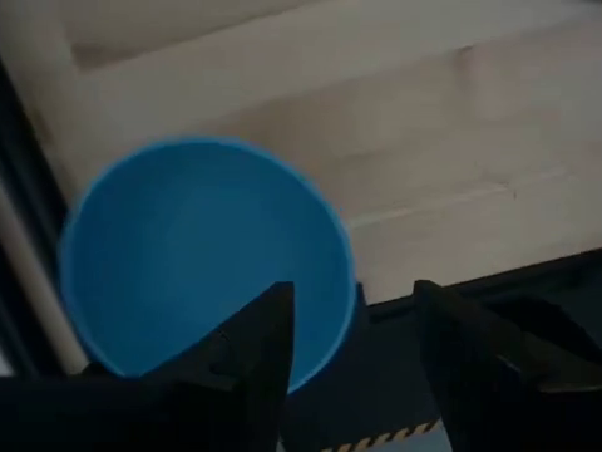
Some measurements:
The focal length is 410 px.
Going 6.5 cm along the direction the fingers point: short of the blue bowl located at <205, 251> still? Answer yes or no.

yes

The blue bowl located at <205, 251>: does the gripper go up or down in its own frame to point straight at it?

It's down in the gripper's frame.

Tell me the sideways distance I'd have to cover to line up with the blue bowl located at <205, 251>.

My estimate is 83 mm to the left.

